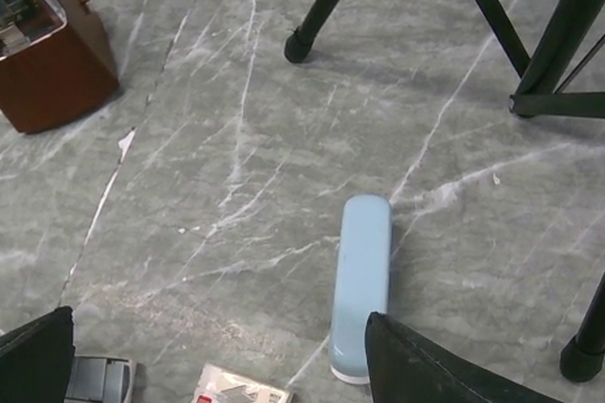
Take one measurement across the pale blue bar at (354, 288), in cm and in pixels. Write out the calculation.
Physical size ≈ 2.8 cm
Edge pixels: (335, 286), (388, 292)
Apparent size = √((388 − 335)² + (292 − 286)²) = 53 px
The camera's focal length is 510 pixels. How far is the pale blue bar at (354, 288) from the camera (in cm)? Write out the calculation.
Depth = focal length × physical size ÷ apparent size = 510 × 2.8 ÷ 53 = 26.9 cm
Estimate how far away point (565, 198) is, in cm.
30.8
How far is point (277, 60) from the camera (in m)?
0.39
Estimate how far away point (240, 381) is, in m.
0.30
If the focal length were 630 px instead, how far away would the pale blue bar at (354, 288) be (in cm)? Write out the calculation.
Depth = focal length × physical size ÷ apparent size = 630 × 2.8 ÷ 53 = 33.3 cm
